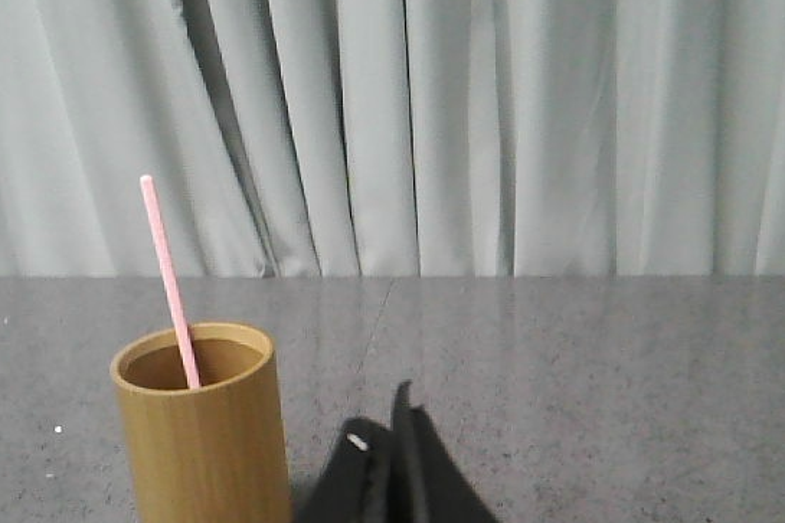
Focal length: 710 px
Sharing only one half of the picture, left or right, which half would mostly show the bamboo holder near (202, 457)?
left
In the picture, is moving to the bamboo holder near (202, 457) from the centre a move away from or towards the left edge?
towards
